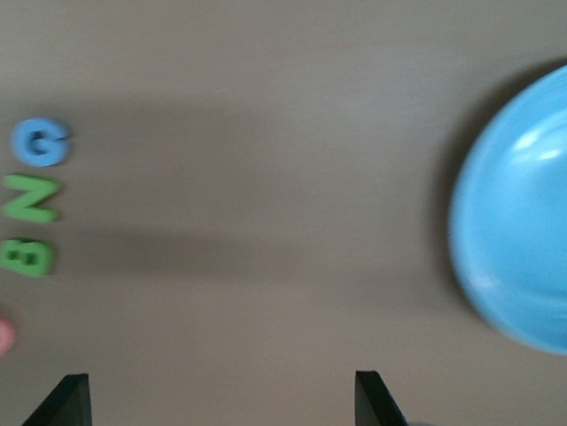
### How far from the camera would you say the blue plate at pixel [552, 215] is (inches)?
Approx. 12.4 inches.

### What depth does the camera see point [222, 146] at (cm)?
Approx. 29.5 centimeters.

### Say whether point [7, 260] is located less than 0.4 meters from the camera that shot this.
Yes.

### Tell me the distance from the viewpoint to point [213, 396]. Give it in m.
Approx. 0.335 meters.

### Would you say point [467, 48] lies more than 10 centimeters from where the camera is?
Yes.

